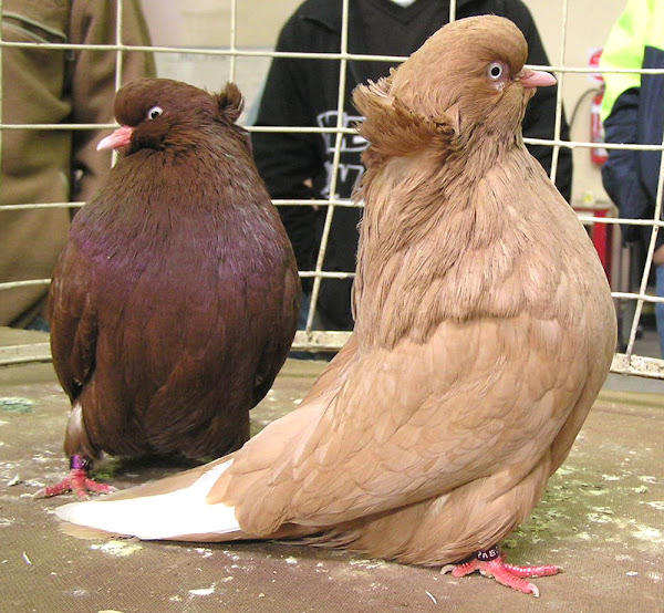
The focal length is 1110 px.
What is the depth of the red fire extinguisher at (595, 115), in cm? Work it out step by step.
Opposite edges: (597, 49), (598, 167)
Actual span ≈ 18.1 cm
Span in the image = √((598 − 597)² + (167 − 49)²) = 118 px
Depth = focal length × actual span ÷ span in the image = 1110 × 18.1 ÷ 118 = 170.3 cm
